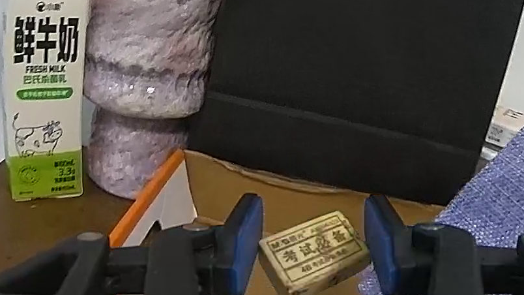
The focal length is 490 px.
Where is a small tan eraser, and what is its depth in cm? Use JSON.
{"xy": [316, 255], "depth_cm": 13.4}
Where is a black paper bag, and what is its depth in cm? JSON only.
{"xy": [370, 56], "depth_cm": 41.5}
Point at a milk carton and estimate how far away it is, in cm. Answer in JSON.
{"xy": [47, 69], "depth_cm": 37.1}
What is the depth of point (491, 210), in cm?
19.1
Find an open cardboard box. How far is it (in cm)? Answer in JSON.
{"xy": [214, 186], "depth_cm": 42.9}
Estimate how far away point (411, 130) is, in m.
0.427
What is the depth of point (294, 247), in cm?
13.6
